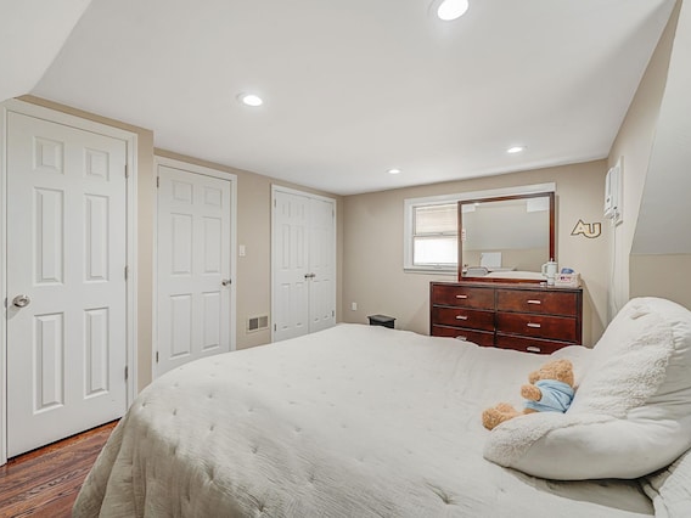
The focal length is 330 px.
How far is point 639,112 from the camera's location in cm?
198

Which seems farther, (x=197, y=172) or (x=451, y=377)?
(x=197, y=172)

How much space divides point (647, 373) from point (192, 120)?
2.79 m

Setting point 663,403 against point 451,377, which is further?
point 451,377

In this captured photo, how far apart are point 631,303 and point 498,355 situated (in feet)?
2.68

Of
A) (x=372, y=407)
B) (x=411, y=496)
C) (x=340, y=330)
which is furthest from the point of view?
(x=340, y=330)

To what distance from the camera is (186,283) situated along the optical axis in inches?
127

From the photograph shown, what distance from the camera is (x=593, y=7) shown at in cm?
136

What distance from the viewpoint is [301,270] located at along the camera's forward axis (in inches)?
181

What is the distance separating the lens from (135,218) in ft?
8.23

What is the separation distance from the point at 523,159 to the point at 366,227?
230 centimetres

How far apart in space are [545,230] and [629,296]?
177 centimetres

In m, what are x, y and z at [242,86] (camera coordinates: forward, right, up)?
(1.96, -0.62, 1.03)

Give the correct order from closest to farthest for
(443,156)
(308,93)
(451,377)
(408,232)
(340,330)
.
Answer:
(451,377), (308,93), (340,330), (443,156), (408,232)

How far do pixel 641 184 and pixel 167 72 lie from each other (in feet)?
8.77

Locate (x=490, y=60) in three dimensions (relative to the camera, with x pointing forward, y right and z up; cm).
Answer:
(172, 74, 102)

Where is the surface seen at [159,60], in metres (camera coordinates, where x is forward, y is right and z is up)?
(1.69, -0.96, 1.03)

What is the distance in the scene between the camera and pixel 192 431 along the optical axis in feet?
3.74

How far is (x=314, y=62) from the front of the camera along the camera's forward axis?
173 centimetres

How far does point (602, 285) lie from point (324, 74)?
3.36 meters

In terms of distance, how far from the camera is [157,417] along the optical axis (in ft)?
4.15

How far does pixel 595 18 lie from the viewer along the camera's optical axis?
1.42 meters

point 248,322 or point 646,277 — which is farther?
point 248,322
